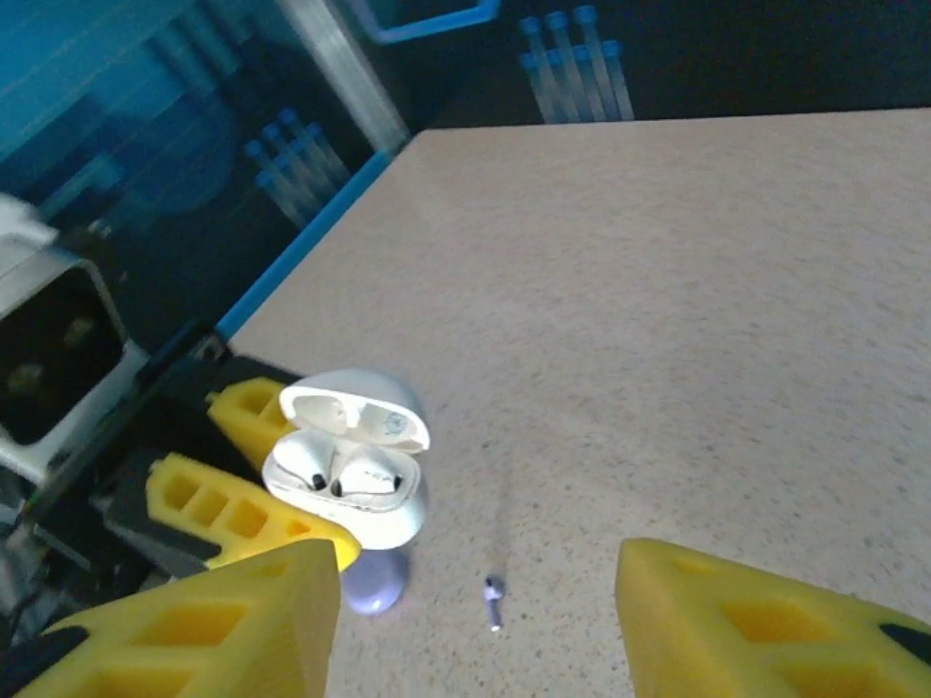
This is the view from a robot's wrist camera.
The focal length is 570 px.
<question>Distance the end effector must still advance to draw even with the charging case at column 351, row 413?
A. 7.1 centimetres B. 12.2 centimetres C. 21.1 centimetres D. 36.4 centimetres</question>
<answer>A</answer>
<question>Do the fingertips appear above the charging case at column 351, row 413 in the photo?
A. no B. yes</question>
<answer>A</answer>
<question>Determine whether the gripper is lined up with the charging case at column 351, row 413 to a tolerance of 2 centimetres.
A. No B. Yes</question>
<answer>A</answer>
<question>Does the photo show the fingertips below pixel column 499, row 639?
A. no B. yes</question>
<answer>A</answer>
